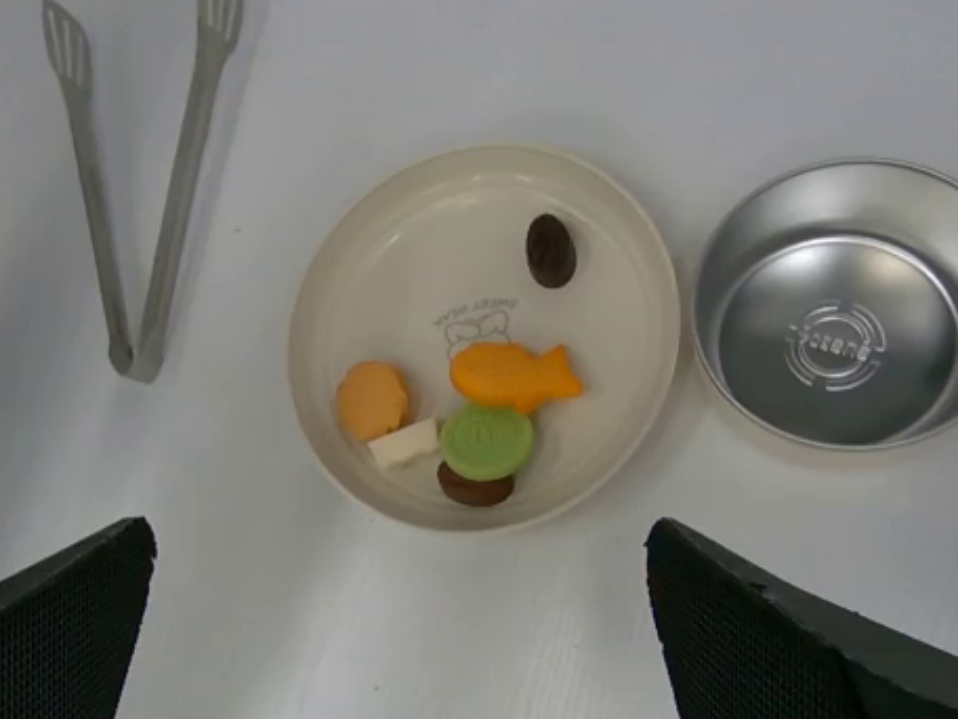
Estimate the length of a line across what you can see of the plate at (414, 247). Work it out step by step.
Real span ≈ 19.3 cm
Opposite edges: (467, 149), (499, 528)
Span in pixels = √((499 - 467)² + (528 - 149)²) = 380 px
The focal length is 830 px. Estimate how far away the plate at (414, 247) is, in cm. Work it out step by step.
Distance = focal length × real span / span in pixels = 830 × 19.3 / 380 = 42.2 cm
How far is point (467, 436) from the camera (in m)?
0.390
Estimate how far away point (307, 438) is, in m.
0.415
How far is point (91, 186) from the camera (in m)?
0.538
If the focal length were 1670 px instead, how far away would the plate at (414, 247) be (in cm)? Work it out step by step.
Distance = focal length × real span / span in pixels = 1670 × 19.3 / 380 = 84.8 cm
